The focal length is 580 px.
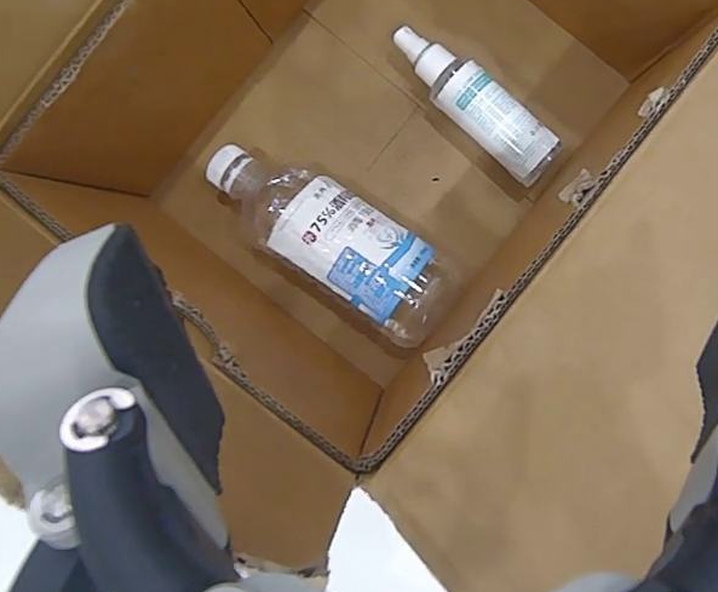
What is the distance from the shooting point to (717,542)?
0.07m

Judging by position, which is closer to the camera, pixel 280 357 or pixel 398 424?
pixel 398 424

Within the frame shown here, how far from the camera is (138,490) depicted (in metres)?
0.08

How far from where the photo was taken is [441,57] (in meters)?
0.38

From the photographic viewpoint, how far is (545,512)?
233 mm

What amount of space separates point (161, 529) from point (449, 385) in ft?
0.66

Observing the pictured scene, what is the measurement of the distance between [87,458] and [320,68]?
38.3cm

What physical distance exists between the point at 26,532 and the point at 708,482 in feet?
1.73

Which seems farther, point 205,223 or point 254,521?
point 205,223

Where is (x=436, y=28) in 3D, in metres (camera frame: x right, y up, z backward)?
(0.056, 0.196, -0.405)

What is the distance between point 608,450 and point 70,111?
30.1cm

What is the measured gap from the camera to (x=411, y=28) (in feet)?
1.27

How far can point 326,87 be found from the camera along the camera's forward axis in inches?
16.50

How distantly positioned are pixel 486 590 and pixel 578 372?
0.10 meters

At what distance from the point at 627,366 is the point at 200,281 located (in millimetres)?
247

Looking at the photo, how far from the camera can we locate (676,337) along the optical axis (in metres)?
0.22

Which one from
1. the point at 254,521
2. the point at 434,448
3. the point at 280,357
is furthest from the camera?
the point at 280,357

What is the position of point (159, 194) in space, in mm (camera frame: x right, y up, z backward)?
(-144, 74, -436)

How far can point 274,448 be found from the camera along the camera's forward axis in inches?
9.90

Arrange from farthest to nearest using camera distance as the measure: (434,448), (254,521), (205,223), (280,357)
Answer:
1. (205,223)
2. (280,357)
3. (434,448)
4. (254,521)

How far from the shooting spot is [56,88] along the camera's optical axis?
0.28 metres

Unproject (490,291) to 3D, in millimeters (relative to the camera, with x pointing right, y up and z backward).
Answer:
(71, 2, -305)

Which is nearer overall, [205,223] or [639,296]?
[639,296]
